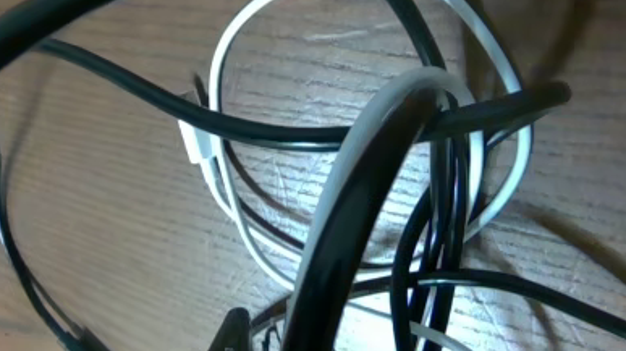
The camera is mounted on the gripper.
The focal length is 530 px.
> What's the depth of the surface at (621, 81) in this frame? [centimeters] Format: JSON
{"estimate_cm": 12.5}
> does the surface at (107, 123) sit further than 8.1cm away from the lens
Format: JSON
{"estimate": true}
> Please estimate how far the surface at (329, 162) lies from the surface at (621, 81). [centimeters] Format: JSON
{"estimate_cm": 7.6}
> Quick check: how far is the surface at (587, 2) from the surface at (560, 329)? [centimeters] Format: JSON
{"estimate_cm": 8.7}
